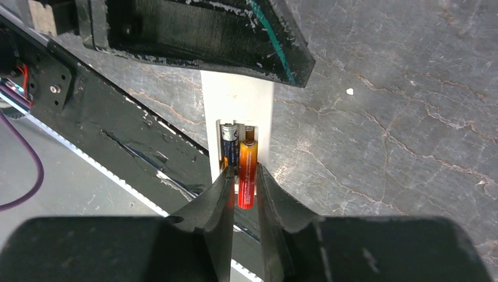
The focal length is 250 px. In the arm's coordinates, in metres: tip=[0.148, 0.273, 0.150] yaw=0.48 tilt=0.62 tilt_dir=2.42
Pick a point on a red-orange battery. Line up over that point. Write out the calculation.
Red-orange battery: pixel (248, 163)
Where the gripper would land: (245, 170)
Error right in the image: about 0.002 m
Error up in the image: about 0.006 m
Image right, in the arm's axes = (cos(yaw), sin(yaw)) = (cos(0.48), sin(0.48)) = (0.887, 0.462)
Image up, in the arm's axes = (-sin(yaw), cos(yaw)) = (-0.462, 0.887)
Move = error right * image right + error up * image up = 0.002 * (0.887, 0.462) + 0.006 * (-0.462, 0.887) = (-0.001, 0.006) m
Target = tip + move = (0.148, 0.273) + (-0.001, 0.006) = (0.147, 0.279) m
Length of the move = sqrt((-0.001)^2 + 0.006^2) = 0.006 m
Already lined up (within 0.02 m)? 0.006 < 0.02, so yes
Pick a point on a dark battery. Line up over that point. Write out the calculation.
Dark battery: pixel (229, 128)
Where the gripper would land: (245, 170)
Error right in the image: about -0.006 m
Error up in the image: about 0.027 m
Image right, in the arm's axes = (cos(yaw), sin(yaw)) = (cos(0.48), sin(0.48)) = (0.887, 0.462)
Image up, in the arm's axes = (-sin(yaw), cos(yaw)) = (-0.462, 0.887)
Move = error right * image right + error up * image up = -0.006 * (0.887, 0.462) + 0.027 * (-0.462, 0.887) = (-0.018, 0.021) m
Target = tip + move = (0.148, 0.273) + (-0.018, 0.021) = (0.130, 0.294) m
Length of the move = sqrt((-0.018)^2 + 0.021^2) = 0.028 m
Already lined up (within 0.02 m)? 0.028 >= 0.02, so no
